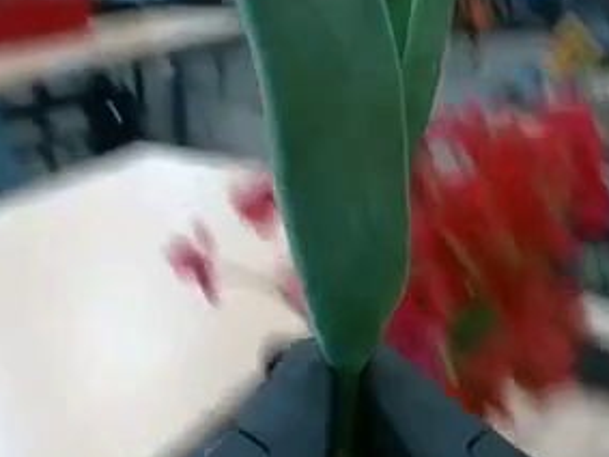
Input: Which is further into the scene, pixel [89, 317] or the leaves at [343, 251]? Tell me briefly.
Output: Pixel [89, 317] is more distant.
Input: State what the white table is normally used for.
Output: It is normally used for holding objects or working on.
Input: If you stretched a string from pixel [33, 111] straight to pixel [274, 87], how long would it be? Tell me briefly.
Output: About 376.6cm.
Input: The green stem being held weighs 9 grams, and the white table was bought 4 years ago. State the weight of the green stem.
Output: The green stem weighs 9 grams.
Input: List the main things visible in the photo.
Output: Green leaves, red and pink flowers, a white table, gripper fingers
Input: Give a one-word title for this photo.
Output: Flowers
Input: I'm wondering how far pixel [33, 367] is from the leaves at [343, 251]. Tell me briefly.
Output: Estimated: 75.7cm.
